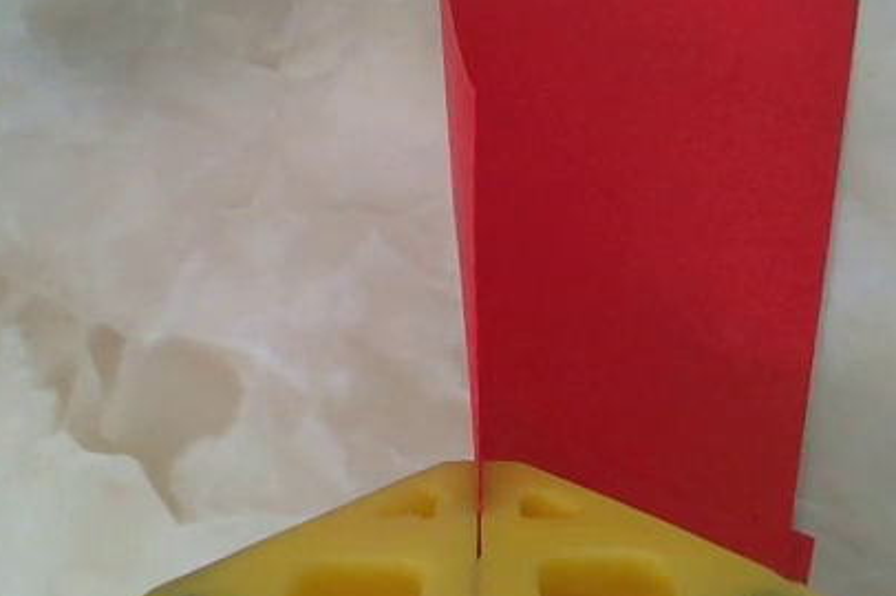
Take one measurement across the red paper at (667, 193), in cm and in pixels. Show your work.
True size ~ 6.6 cm
Opposite edges: (455, 176), (831, 207)
Apparent size = sqrt((831 - 455)**2 + (207 - 176)**2) = 377 px
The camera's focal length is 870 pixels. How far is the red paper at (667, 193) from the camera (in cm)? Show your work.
Distance from the camera = focal length * true size / apparent size = 870 * 6.6 / 377 = 15.2 cm
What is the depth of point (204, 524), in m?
0.144
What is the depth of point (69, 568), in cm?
14.7
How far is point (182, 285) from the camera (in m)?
0.170
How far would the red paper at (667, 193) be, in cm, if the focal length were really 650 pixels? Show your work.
Distance from the camera = focal length * true size / apparent size = 650 * 6.6 / 377 = 11.4 cm
